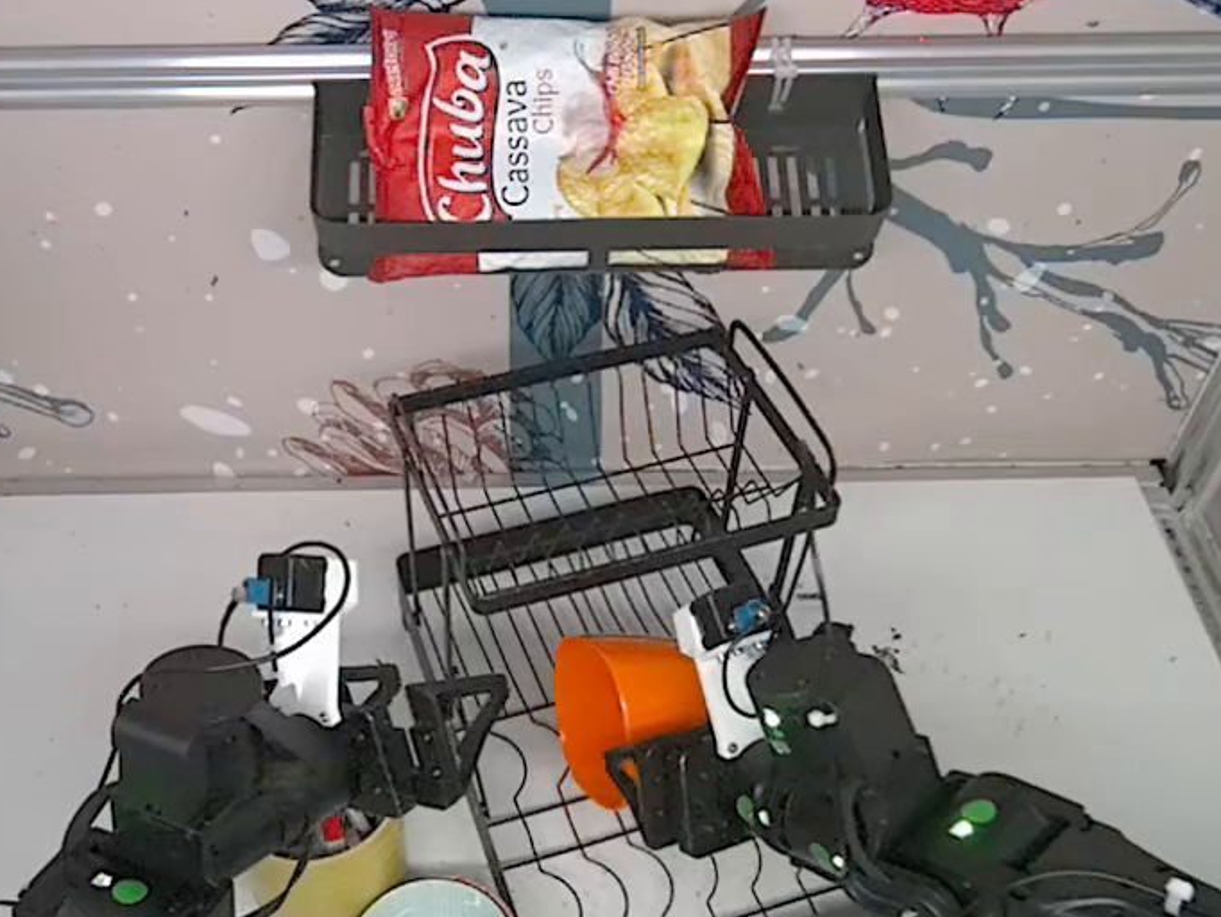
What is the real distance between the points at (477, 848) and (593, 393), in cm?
45.4
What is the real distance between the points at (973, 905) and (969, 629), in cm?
59.3
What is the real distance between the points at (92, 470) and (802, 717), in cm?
86.1
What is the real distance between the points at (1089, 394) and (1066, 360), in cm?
4.9
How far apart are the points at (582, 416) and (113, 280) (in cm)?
43.1
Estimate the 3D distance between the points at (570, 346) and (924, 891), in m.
0.70
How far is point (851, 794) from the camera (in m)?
0.61
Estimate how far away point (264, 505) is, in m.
1.25
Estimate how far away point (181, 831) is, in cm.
60.0
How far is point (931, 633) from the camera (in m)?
1.12
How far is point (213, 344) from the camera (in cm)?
116.0
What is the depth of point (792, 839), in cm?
67.9
